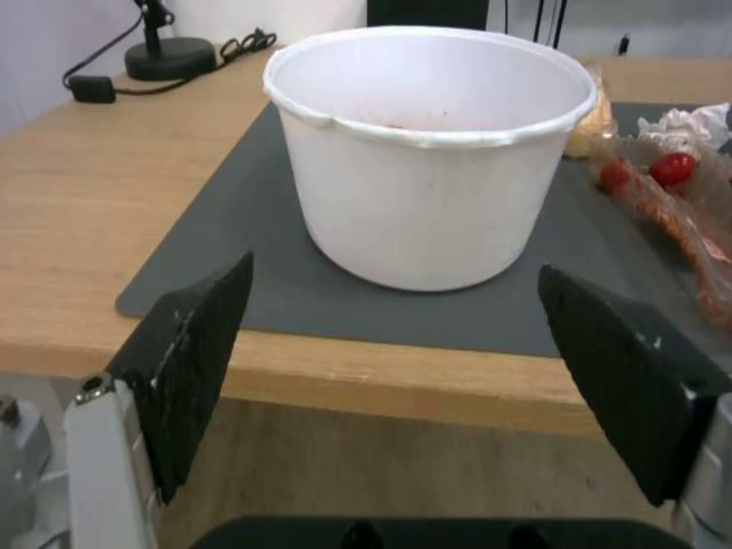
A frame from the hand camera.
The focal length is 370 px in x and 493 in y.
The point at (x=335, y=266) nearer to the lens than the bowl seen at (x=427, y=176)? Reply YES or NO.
NO
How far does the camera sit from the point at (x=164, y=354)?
Maybe 7.8cm.
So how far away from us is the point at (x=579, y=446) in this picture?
Roughly 104.7cm from the viewpoint.
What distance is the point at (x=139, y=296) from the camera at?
Roughly 24.8cm from the viewpoint.
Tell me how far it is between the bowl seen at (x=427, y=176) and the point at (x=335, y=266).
approx 9.9cm
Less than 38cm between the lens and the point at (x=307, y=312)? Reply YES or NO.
YES
